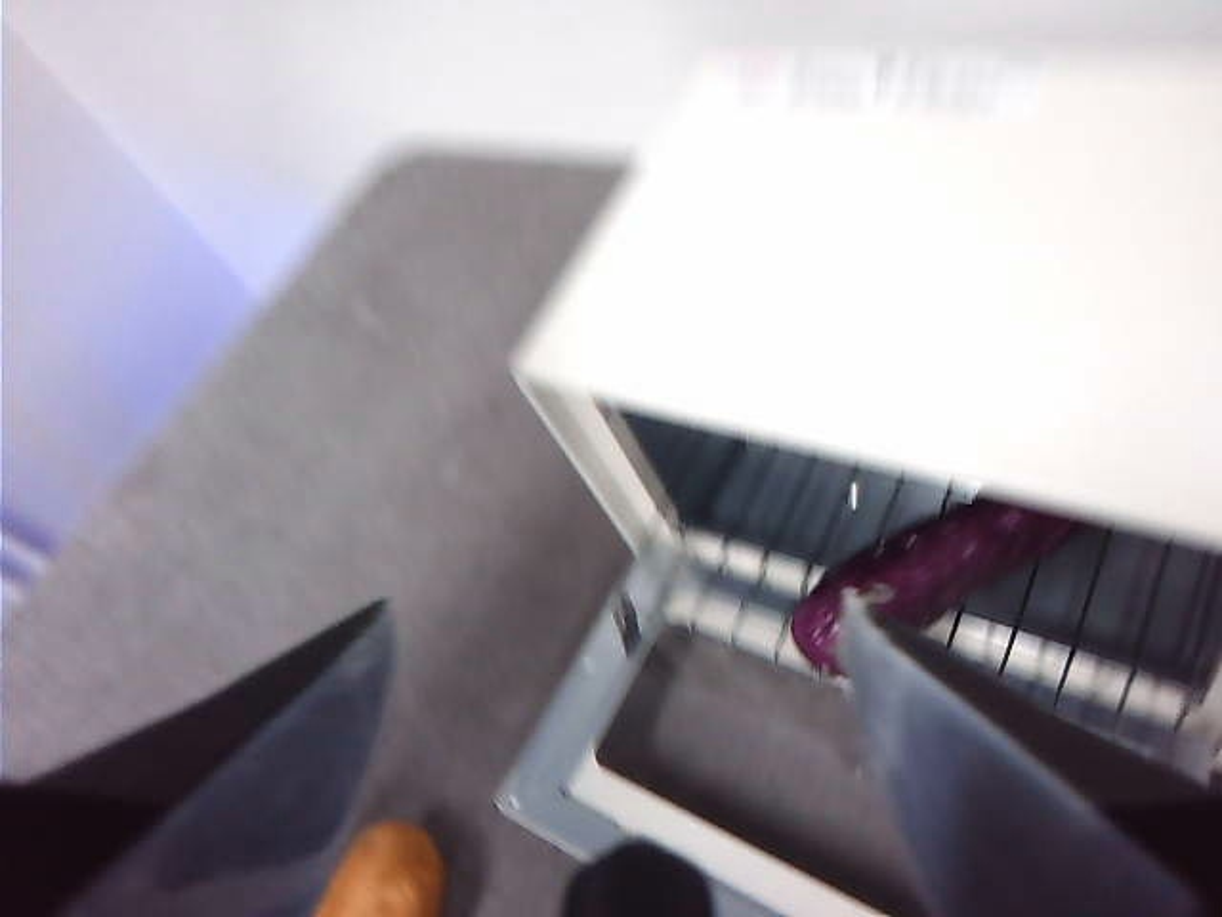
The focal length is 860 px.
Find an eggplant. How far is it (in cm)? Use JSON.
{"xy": [919, 572], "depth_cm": 36.1}
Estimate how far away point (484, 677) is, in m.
0.543
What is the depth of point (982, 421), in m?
0.294
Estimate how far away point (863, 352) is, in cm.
33.0
